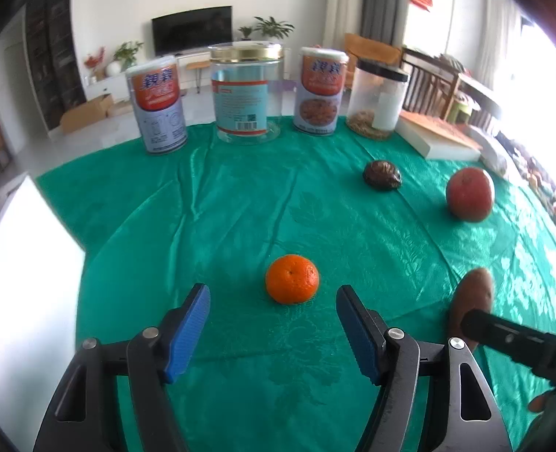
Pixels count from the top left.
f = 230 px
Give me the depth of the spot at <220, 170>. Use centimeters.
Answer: 23.9 cm
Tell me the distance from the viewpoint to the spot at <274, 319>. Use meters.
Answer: 0.142 m
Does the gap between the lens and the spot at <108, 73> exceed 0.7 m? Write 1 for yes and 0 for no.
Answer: 1
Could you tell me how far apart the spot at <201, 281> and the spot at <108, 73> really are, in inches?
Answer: 112.5 in
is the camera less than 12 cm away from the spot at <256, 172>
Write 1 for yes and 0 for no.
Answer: 0
